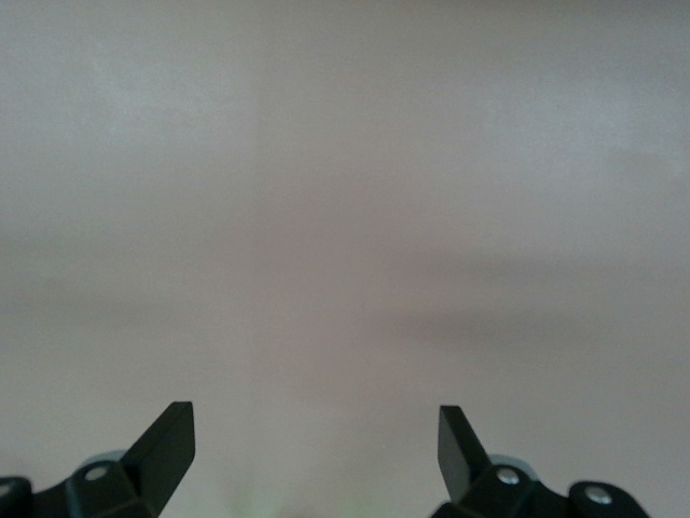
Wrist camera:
Question: In this picture, how far from the camera is pixel (322, 133)?
A. 529 millimeters
B. 297 millimeters
Answer: A. 529 millimeters

Question: What's the camera's distance to pixel (37, 163)?
A. 135 millimeters
B. 335 millimeters
C. 526 millimeters
D. 213 millimeters
Answer: C. 526 millimeters

Question: Find the depth of pixel (559, 431).
A. 1156 millimeters
B. 642 millimeters
Answer: B. 642 millimeters

